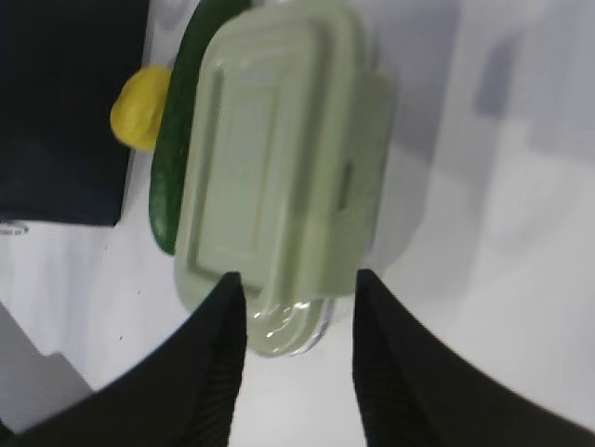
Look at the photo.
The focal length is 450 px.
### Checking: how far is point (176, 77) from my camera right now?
approximately 29.8 cm

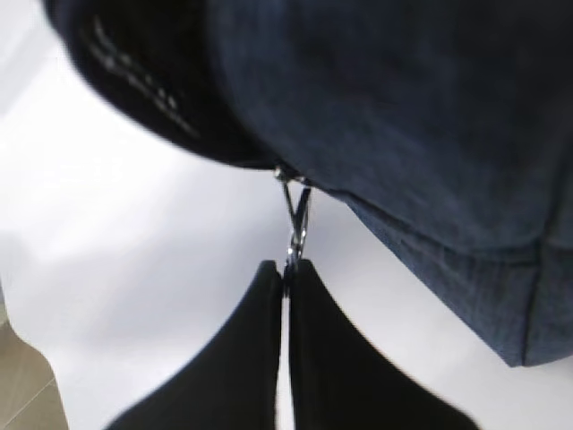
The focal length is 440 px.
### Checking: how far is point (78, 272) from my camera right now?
approximately 28.7 cm

